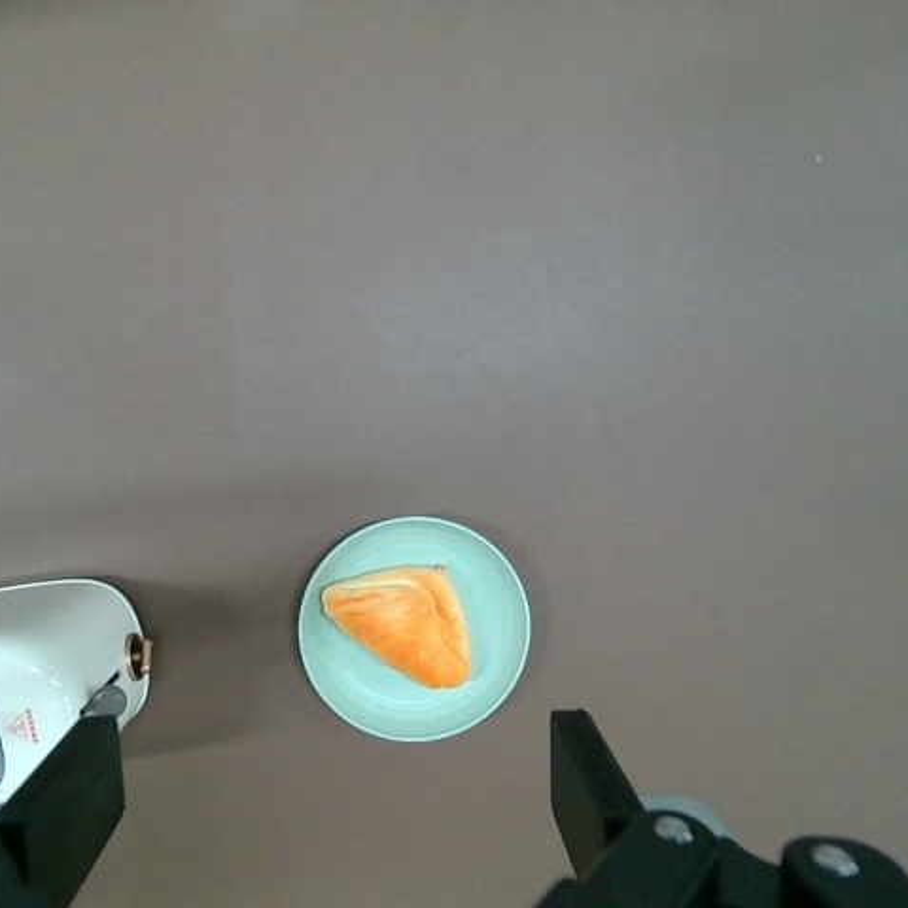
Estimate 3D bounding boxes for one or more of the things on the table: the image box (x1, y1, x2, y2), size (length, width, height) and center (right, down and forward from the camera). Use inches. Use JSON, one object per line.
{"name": "light green plate", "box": [299, 516, 530, 742], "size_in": [7.8, 7.6, 0.7], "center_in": [-1.3, 6.0, 25.2]}

